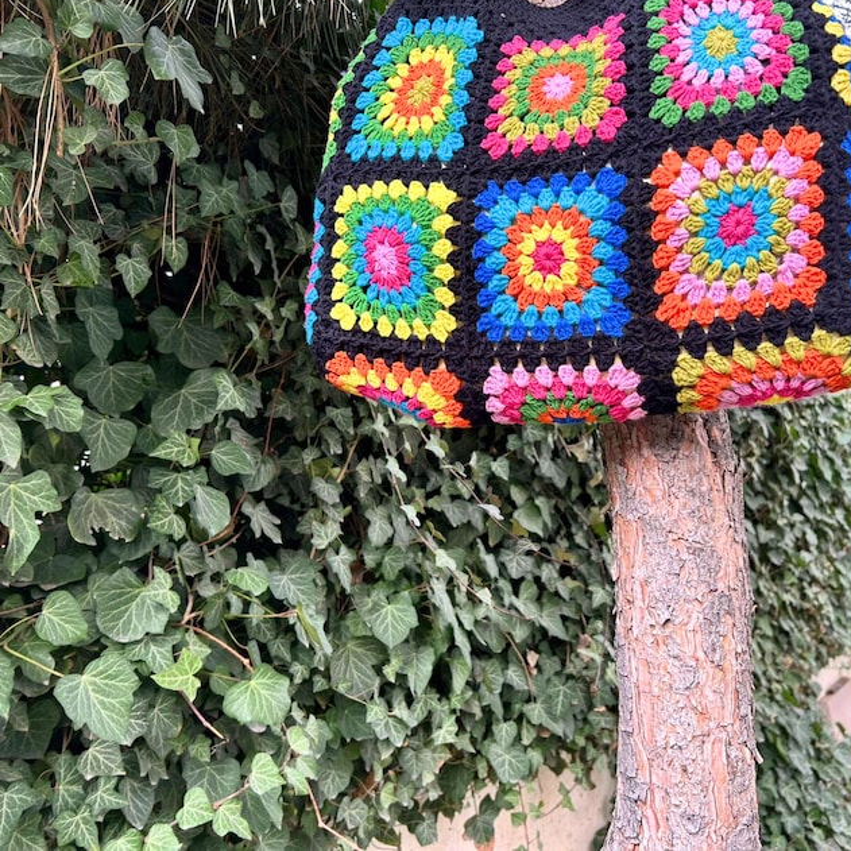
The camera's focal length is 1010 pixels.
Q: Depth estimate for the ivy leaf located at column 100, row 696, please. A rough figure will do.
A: ~0.84 m
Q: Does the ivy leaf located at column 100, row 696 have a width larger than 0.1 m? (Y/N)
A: N
